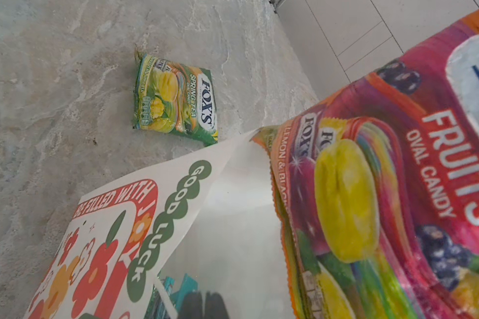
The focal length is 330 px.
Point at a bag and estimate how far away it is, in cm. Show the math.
Pixel: (174, 95)
Edges: (167, 132), (184, 65)
Apparent size = √((184 - 167)² + (132 - 65)²) = 69 px
Real size ≈ 11.4 cm
Depth = focal length × real size / apparent size = 330 × 11.4 / 69 = 54.5 cm
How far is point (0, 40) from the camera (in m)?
0.45
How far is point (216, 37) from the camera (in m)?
0.67
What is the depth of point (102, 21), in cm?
54.7
